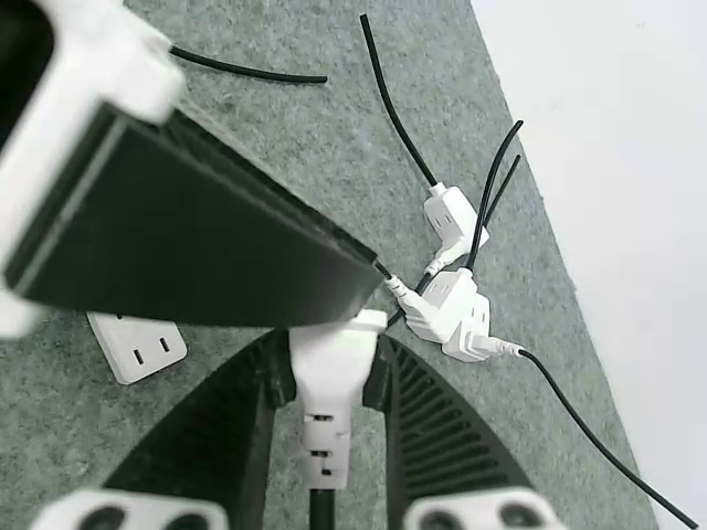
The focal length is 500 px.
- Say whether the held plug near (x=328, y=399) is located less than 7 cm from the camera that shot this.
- No
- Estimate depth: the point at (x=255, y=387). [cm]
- 10.9 cm
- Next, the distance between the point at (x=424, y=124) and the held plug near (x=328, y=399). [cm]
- 35.6 cm
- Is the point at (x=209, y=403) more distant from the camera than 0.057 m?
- Yes
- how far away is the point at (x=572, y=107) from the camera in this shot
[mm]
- 501 mm
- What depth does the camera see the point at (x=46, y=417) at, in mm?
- 224 mm
